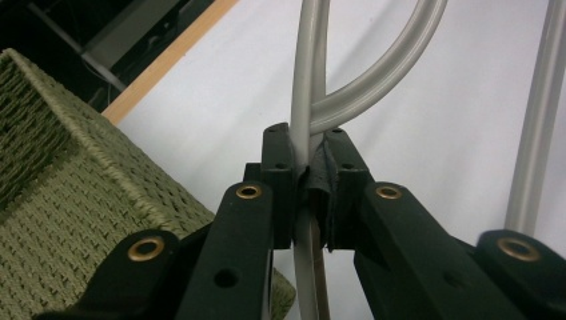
1. Say the depth of the grey rod at pixel <303, 143>. I need it in inches. Number only.
3.9
2. What's the camera's distance to the point at <310, 28> (inches)? Number only.
3.9
3. Determine whether the point at <473, 199> is located at a distance greater than 20 inches from the camera.
no
